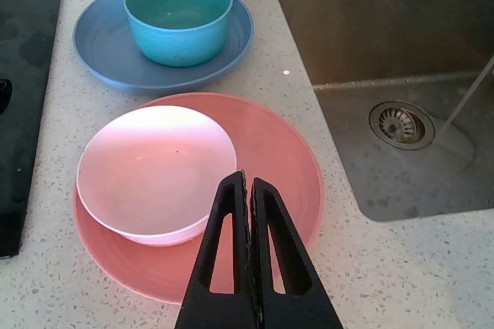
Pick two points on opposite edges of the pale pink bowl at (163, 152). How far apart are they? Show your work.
Physical span ~ 12.1 cm
Edge pixels: (121, 234), (187, 108)
Span in pixels = sqrt((187 - 121)**2 + (234 - 108)**2) = 142 px
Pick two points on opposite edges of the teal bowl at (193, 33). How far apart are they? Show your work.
Physical span ~ 10.1 cm
Edge pixels: (132, 33), (227, 33)
Span in pixels = 227 - 132 = 95 px
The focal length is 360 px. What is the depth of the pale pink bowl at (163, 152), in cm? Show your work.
Distance from the camera = focal length * physical span / span in pixels = 360 * 12.1 / 142 = 30.7 cm
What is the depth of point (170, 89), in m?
0.365
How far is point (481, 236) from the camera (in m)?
0.306
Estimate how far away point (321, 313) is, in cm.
8.1
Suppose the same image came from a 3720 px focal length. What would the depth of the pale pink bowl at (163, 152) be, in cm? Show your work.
Distance from the camera = focal length * physical span / span in pixels = 3720 * 12.1 / 142 = 317.0 cm
